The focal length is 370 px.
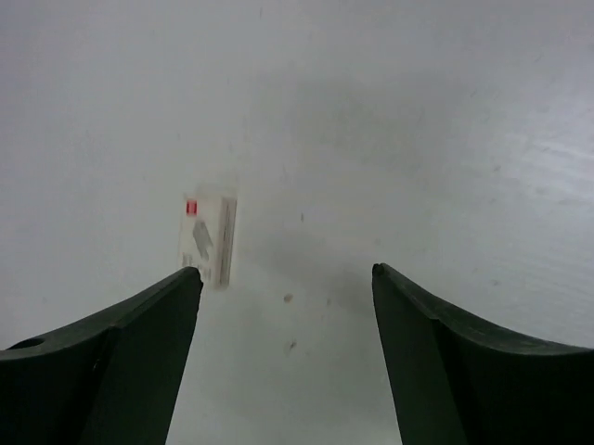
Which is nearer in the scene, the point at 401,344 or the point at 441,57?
the point at 401,344

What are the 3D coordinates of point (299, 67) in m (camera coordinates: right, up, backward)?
(0.000, 0.095, -0.220)

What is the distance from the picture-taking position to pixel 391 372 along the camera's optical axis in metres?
0.122

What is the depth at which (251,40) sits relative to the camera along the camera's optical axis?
235mm

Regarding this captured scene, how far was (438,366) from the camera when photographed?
80 mm

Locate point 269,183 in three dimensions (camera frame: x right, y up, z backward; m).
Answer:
(-0.018, 0.026, -0.224)

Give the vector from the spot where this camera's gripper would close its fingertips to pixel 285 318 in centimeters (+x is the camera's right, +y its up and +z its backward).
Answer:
(-0.3, -3.5, -6.5)

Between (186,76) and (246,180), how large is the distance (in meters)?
0.092

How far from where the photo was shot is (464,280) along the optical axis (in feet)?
0.581

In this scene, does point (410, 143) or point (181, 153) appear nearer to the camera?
point (410, 143)

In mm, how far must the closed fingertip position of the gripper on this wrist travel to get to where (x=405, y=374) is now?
62

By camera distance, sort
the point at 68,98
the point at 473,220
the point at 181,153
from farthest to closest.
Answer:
the point at 68,98 → the point at 181,153 → the point at 473,220

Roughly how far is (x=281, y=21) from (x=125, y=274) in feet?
0.675

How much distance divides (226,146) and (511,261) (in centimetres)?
17.5

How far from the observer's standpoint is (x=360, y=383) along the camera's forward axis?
7.67 inches

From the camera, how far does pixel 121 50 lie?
283 millimetres

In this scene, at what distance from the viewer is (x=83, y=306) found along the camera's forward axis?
0.942 ft

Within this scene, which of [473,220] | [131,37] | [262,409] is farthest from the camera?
[131,37]

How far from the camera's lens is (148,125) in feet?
0.878

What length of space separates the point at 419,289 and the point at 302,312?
109 mm

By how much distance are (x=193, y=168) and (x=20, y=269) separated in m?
0.207

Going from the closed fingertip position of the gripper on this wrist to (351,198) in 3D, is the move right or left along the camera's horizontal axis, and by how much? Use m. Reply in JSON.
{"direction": "right", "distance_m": 0.034}

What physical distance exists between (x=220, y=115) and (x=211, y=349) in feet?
0.501

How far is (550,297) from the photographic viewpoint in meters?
0.162

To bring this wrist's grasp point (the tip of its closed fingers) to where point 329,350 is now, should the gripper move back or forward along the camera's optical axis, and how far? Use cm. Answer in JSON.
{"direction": "forward", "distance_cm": 5.3}

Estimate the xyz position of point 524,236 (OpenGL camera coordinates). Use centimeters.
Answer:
(10.5, -0.5, -16.8)

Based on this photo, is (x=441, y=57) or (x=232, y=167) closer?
(x=441, y=57)
